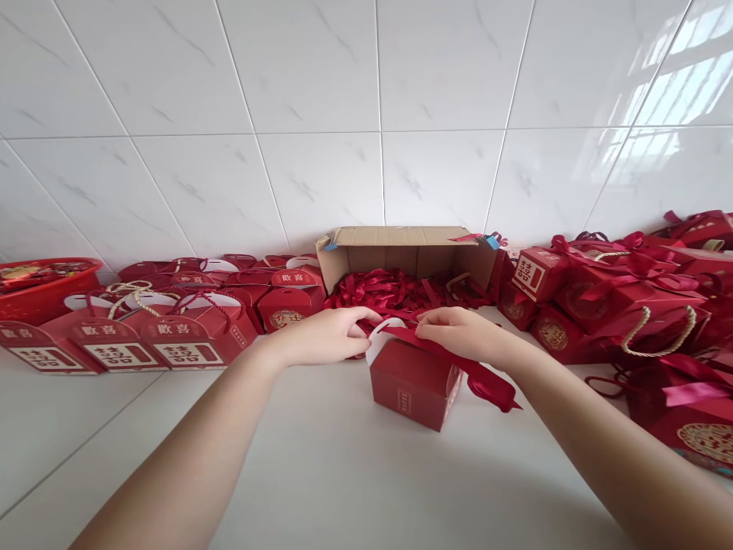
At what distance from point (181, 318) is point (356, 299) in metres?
0.29

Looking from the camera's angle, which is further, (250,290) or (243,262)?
(243,262)

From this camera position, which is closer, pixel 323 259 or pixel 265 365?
pixel 265 365

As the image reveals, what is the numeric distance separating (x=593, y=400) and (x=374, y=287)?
0.42 m

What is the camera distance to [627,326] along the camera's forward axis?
0.27m

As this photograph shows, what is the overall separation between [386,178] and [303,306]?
15.98 inches

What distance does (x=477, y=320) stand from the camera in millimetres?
211

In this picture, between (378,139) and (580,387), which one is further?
(378,139)

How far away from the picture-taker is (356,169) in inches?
20.90

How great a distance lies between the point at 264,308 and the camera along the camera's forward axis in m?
0.44

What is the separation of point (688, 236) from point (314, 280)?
87.8 cm

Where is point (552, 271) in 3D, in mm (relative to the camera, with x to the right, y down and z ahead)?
(282, -7, 341)

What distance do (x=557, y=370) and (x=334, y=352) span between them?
179mm

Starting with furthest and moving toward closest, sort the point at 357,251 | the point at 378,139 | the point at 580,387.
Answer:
the point at 357,251, the point at 378,139, the point at 580,387

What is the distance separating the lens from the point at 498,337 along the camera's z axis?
192 millimetres

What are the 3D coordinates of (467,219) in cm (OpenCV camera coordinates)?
(25.2, -18.3, 57.6)

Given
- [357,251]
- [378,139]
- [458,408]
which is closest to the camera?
[458,408]

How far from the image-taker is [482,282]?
53.8cm

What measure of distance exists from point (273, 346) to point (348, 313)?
3.12 inches

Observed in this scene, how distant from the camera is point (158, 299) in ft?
1.42

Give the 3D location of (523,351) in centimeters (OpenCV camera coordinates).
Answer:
(12.6, 8.2, 18.2)

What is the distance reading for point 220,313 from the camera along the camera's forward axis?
0.40 metres

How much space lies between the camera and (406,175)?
0.53m
